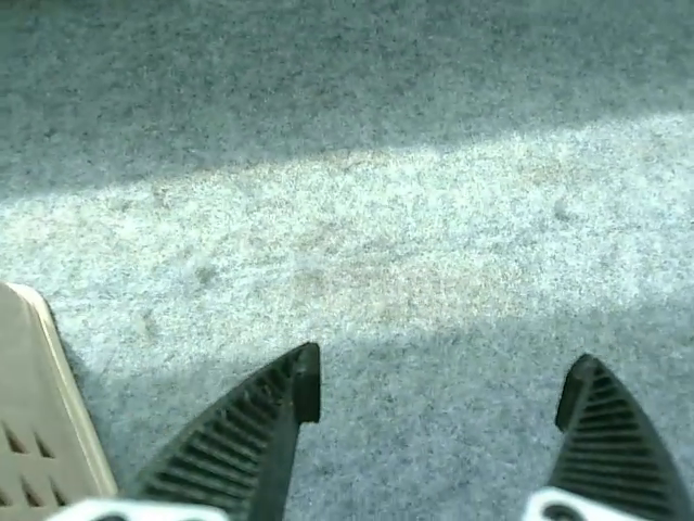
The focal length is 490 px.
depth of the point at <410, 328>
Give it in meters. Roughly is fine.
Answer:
0.20 meters or so.
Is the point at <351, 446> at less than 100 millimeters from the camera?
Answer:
No
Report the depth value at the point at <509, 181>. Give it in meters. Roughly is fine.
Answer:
Close to 0.23 meters.
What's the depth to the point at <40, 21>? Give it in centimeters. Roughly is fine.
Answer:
Roughly 26 centimeters.
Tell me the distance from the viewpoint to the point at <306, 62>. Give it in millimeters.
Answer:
About 257 millimeters from the camera.
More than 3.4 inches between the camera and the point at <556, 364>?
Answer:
Yes
